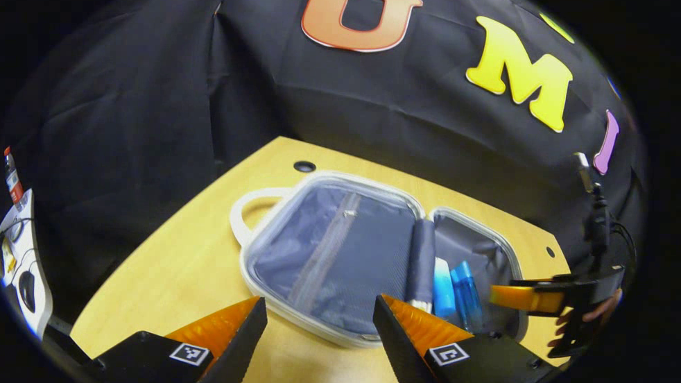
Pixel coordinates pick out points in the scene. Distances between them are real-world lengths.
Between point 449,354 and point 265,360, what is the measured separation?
212 millimetres

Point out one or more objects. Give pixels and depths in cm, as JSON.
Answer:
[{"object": "bottle", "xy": [467, 295], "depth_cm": 25.8}]

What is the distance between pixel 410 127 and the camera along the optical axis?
20.74 inches

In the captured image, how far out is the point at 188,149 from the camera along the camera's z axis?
0.54 meters

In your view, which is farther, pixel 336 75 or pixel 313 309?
pixel 336 75

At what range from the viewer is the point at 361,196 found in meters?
0.39

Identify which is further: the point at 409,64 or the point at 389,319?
the point at 409,64

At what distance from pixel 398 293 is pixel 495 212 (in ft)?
1.79

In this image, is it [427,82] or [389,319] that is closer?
[389,319]

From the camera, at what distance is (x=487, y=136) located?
483 mm

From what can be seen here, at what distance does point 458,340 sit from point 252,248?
22.5cm

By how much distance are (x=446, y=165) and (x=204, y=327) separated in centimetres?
62.7

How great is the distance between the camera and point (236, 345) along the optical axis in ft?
0.22

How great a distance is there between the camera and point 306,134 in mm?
597

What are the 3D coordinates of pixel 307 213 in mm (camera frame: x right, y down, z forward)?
(-49, 37, 323)

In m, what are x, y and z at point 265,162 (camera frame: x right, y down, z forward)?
(-0.174, -0.080, 0.488)

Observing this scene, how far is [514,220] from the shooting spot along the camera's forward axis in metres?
0.57

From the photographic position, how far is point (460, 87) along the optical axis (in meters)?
0.43
